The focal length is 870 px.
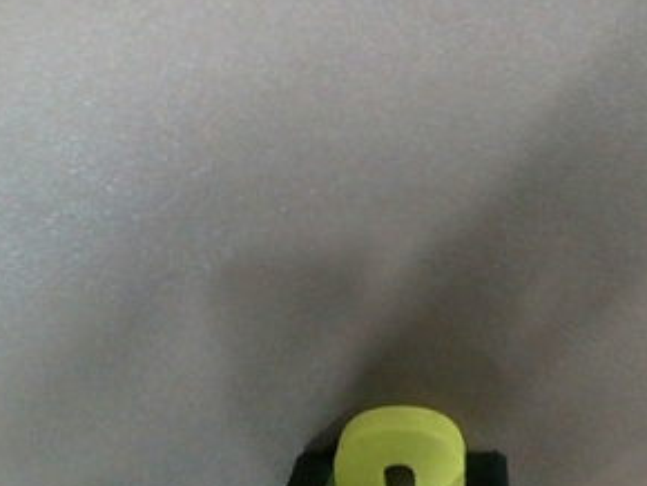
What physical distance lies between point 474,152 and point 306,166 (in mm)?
27

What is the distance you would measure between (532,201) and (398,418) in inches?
1.75

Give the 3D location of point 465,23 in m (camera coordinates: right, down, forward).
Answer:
(0.022, -0.034, 0.131)

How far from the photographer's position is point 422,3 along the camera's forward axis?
13.2 cm

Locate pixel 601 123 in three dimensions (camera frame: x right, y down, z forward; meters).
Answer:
(0.044, -0.019, 0.133)

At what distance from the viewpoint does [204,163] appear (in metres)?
0.146

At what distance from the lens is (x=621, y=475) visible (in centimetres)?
15.4

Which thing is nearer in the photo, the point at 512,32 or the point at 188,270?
the point at 512,32

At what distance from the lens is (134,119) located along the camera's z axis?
14.5cm

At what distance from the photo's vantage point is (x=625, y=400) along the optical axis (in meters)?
0.149

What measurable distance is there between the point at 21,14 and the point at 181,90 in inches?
1.08

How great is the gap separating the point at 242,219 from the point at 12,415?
58 mm

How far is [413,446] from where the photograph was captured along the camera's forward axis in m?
0.151

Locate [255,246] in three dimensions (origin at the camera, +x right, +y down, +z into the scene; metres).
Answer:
(-0.011, 0.000, 0.149)

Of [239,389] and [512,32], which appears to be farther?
[239,389]

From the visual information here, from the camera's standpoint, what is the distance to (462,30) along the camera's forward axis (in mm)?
132

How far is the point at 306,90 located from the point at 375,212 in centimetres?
2.3

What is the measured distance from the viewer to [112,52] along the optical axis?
142 mm

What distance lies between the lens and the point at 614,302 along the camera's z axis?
143mm

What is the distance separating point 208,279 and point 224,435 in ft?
0.099

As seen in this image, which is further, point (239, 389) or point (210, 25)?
point (239, 389)
